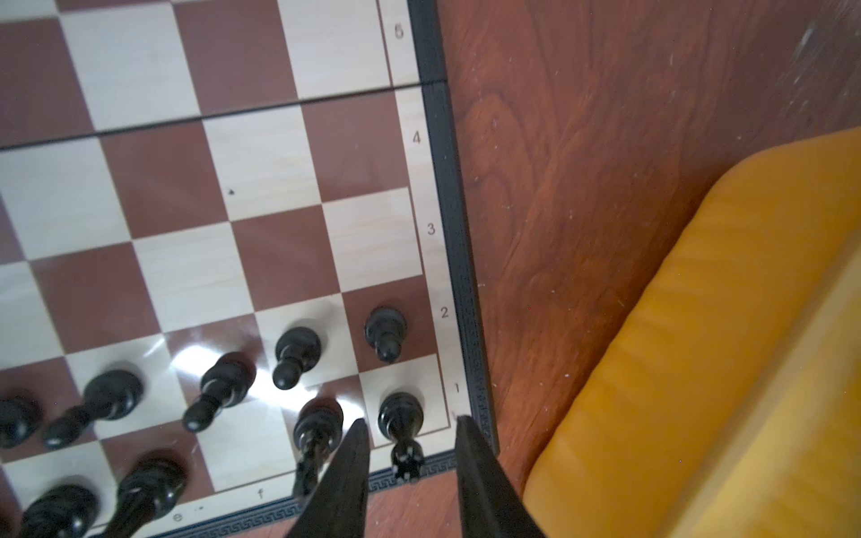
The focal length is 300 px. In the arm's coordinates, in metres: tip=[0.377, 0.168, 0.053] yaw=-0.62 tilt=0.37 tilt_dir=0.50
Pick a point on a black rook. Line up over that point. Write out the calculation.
Black rook: at (402, 415)
Where the gripper would land: (398, 389)
Error right in the picture ~ 0.001 m
Error up in the picture ~ -0.007 m
Picture right, in the arm's axes = (cos(yaw), sin(yaw)) = (cos(-0.62), sin(-0.62)) = (0.814, -0.581)
Picture up, in the arm's axes = (-sin(yaw), cos(yaw)) = (0.581, 0.814)
Move = error right * picture right + error up * picture up = 0.001 * (0.814, -0.581) + (-0.007) * (0.581, 0.814) = (-0.003, -0.006) m
Goal = tip + move = (0.377, 0.168) + (-0.003, -0.006) = (0.374, 0.162) m
Distance to move = sqrt((-0.003)**2 + (-0.006)**2) = 0.007 m
Lined up before the move (within 0.02 m)? 0.007 < 0.02, so yes
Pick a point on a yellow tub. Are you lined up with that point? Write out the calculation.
Yellow tub: at (698, 372)
Where the gripper would land: (398, 389)
Error right in the picture ~ 0.100 m
Error up in the picture ~ 0.013 m
Picture right, in the arm's axes = (cos(yaw), sin(yaw)) = (cos(-0.62), sin(-0.62)) = (0.814, -0.581)
Picture up, in the arm's axes = (-sin(yaw), cos(yaw)) = (0.581, 0.814)
Move = error right * picture right + error up * picture up = 0.100 * (0.814, -0.581) + 0.013 * (0.581, 0.814) = (0.089, -0.048) m
Goal = tip + move = (0.377, 0.168) + (0.089, -0.048) = (0.466, 0.120) m
Distance to move = sqrt(0.089**2 + (-0.048)**2) = 0.101 m
Lined up (within 0.02 m)? 0.101 >= 0.02, so no
